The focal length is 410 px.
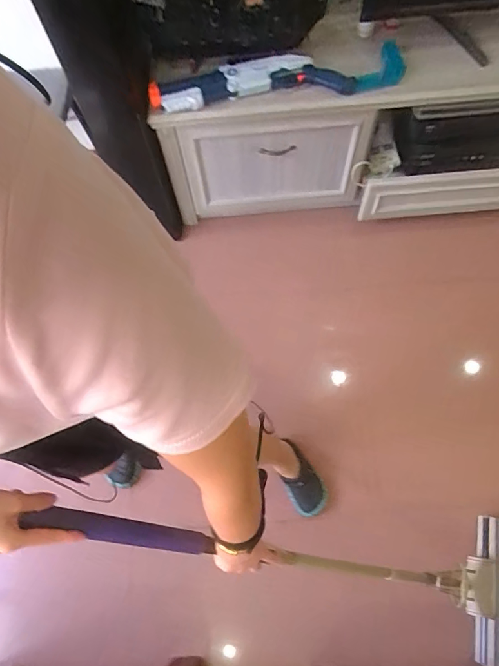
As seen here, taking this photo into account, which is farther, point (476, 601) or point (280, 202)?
point (280, 202)

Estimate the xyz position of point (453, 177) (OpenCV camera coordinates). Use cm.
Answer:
(68.3, -50.1, 143.2)

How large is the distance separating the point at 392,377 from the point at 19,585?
223.3 centimetres

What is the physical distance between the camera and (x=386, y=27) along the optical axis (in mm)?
1231

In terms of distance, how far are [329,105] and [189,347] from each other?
49.68 inches

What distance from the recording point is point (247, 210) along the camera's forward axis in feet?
5.24

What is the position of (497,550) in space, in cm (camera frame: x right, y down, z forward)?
(68.7, 60.3, 103.9)

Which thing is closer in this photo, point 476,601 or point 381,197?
point 476,601

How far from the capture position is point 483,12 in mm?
1239

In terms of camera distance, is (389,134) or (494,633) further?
(389,134)

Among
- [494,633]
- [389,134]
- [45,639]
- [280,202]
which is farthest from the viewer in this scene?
[45,639]

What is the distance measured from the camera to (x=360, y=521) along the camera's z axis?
46.87 inches

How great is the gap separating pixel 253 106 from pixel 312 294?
2.066 feet

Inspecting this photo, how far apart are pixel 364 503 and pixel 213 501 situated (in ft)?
3.44

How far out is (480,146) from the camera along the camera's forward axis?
1.37 metres

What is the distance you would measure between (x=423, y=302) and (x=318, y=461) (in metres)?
0.71

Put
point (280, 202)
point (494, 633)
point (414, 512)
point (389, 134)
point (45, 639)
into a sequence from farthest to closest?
point (45, 639)
point (280, 202)
point (389, 134)
point (414, 512)
point (494, 633)

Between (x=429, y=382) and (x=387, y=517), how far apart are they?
59.5 centimetres

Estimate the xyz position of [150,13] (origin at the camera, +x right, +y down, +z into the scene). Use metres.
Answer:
(-0.251, -0.797, 1.164)

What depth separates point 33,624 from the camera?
1953mm

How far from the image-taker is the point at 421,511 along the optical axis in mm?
1185

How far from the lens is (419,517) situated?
45.97 inches

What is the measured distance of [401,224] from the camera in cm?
154.8
